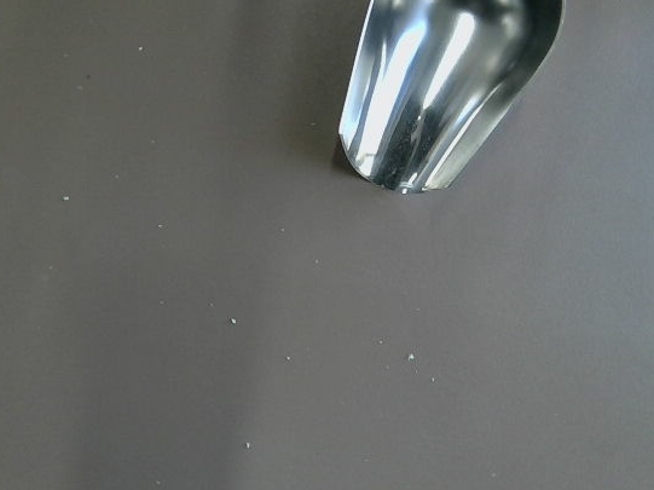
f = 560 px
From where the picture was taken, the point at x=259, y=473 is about 31.4 cm away.
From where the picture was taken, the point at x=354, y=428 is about 31.7 cm away.
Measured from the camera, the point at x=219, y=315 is 31.6 cm away.
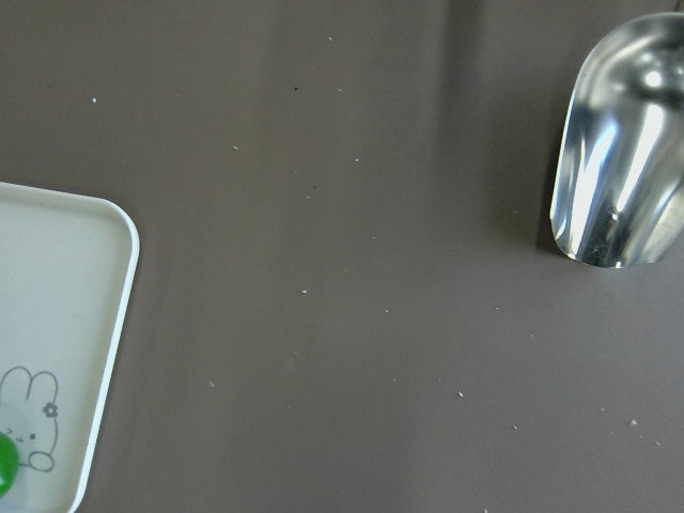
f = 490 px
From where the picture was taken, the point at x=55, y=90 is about 36.7 cm away.
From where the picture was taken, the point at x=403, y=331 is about 31.7 cm away.
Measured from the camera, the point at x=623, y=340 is 30.3 cm away.
